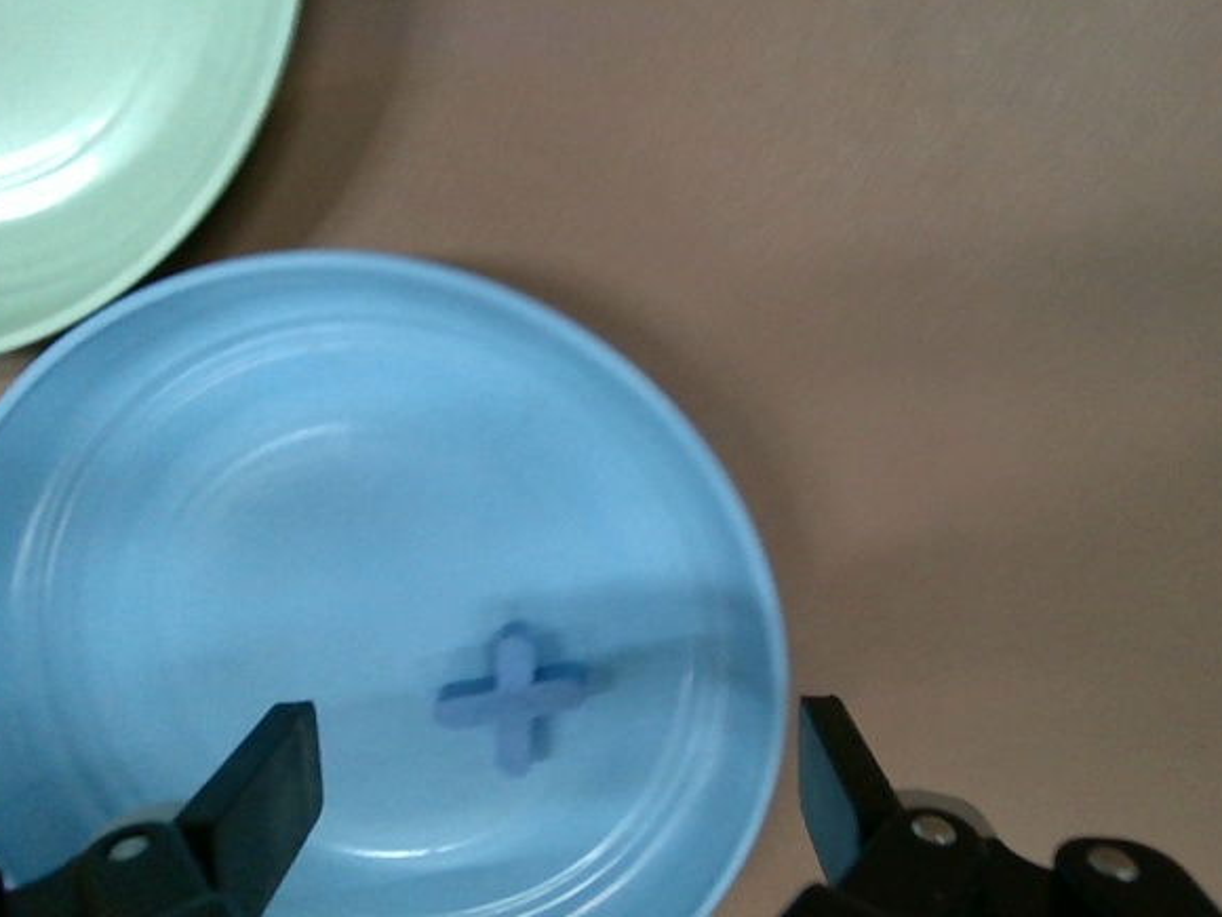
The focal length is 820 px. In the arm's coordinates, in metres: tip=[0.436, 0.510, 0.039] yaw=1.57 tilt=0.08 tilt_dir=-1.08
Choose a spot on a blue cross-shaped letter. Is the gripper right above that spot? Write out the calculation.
Blue cross-shaped letter: pixel (513, 692)
Spot straight below the gripper: (580, 634)
Gap right in the image ≈ -0.015 m
Gap up in the image ≈ -0.010 m
Image right, in the arm's axes = (cos(yaw), sin(yaw)) = (cos(1.57), sin(1.57)) = (0.001, 1.000)
Image up, in the arm's axes = (-sin(yaw), cos(yaw)) = (-1.000, 0.001)
Move = gap right * image right + gap up * image up = -0.015 * (0.001, 1.000) + (-0.010) * (-1.000, 0.001) = (0.010, -0.015) m
Goal = tip + move = (0.436, 0.510) + (0.010, -0.015) = (0.446, 0.495) m
Length of the move = sqrt(0.010^2 + (-0.015)^2) = 0.018 m
Lined up (within 0.02 m)? 0.018 < 0.02, so yes
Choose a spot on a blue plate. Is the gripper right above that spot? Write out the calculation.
Blue plate: pixel (253, 496)
Spot straight below the gripper: (580, 634)
Gap right in the image ≈ -0.078 m
Gap up in the image ≈ 0.036 m
Image right, in the arm's axes = (cos(yaw), sin(yaw)) = (cos(1.57), sin(1.57)) = (0.001, 1.000)
Image up, in the arm's axes = (-sin(yaw), cos(yaw)) = (-1.000, 0.001)
Move = gap right * image right + gap up * image up = -0.078 * (0.001, 1.000) + 0.036 * (-1.000, 0.001) = (-0.036, -0.078) m
Goal = tip + move = (0.436, 0.510) + (-0.036, -0.078) = (0.400, 0.432) m
Length of the move = sqrt((-0.036)^2 + (-0.078)^2) = 0.086 m
Lined up (within 0.02 m)? 0.086 >= 0.02, so no
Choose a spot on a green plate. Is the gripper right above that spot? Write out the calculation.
Green plate: pixel (106, 72)
Spot straight below the gripper: (580, 634)
Gap right in the image ≈ -0.105 m
Gap up in the image ≈ 0.134 m
Image right, in the arm's axes = (cos(yaw), sin(yaw)) = (cos(1.57), sin(1.57)) = (0.001, 1.000)
Image up, in the arm's axes = (-sin(yaw), cos(yaw)) = (-1.000, 0.001)
Move = gap right * image right + gap up * image up = -0.105 * (0.001, 1.000) + 0.134 * (-1.000, 0.001) = (-0.134, -0.105) m
Goal = tip + move = (0.436, 0.510) + (-0.134, -0.105) = (0.302, 0.405) m
Length of the move = sqrt((-0.134)^2 + (-0.105)^2) = 0.170 m
Lined up (within 0.02 m)? 0.170 >= 0.02, so no
